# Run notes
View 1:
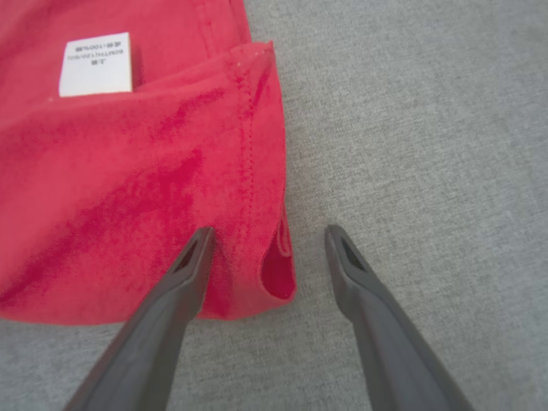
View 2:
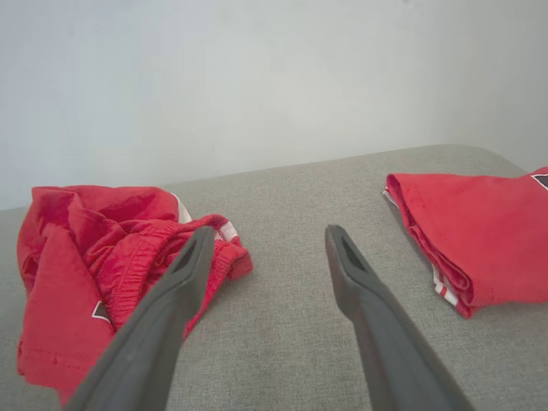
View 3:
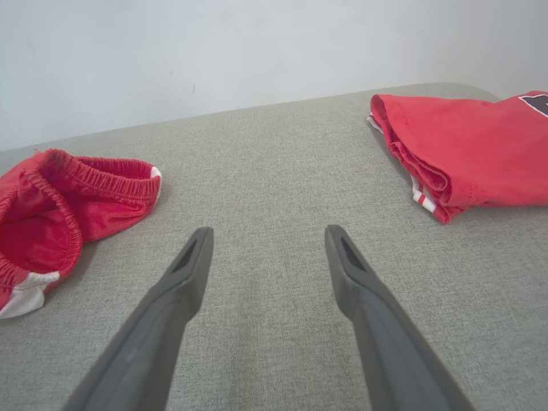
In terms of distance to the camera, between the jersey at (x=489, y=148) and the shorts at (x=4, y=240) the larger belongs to the jersey.
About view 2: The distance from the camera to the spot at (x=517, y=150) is 59.7 cm.
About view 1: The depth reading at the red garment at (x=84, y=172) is 11.1 cm.
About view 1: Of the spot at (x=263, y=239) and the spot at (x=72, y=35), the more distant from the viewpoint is the spot at (x=72, y=35).
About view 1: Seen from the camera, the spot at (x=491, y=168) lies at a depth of 10.6 cm.
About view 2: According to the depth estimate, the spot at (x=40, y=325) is 16.8 cm from the camera.
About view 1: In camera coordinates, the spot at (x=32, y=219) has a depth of 10.8 cm.
